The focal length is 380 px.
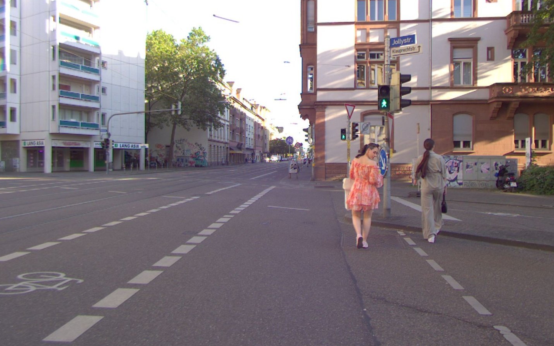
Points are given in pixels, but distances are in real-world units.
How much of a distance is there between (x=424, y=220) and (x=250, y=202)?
605cm

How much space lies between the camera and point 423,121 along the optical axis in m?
23.5

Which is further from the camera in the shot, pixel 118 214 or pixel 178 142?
pixel 178 142

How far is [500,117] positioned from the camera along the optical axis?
22.9m

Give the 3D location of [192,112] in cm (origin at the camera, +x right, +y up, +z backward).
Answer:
(-1144, 787, -5136)

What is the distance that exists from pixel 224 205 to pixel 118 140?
3739 cm

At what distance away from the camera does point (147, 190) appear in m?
15.9

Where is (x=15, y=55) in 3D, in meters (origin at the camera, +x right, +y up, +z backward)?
(-26.28, 11.34, -38.08)

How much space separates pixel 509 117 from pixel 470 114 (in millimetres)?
2261

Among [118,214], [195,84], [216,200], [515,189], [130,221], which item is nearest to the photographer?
[130,221]

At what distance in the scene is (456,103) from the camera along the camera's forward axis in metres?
23.1

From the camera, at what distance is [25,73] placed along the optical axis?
1491 inches

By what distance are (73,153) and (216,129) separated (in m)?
24.1

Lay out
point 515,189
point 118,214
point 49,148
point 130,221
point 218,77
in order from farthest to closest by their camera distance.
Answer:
point 218,77
point 49,148
point 515,189
point 118,214
point 130,221

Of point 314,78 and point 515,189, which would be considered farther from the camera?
point 314,78

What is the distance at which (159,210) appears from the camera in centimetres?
970

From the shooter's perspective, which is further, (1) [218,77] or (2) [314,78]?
(1) [218,77]

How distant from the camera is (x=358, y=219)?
6.30 m

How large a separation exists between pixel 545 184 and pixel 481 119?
7.76m

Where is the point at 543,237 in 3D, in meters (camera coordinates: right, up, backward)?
(4.44, -1.03, -6.34)

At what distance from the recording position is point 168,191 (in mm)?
15230

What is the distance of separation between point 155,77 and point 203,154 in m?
15.6

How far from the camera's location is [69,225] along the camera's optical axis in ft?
25.9
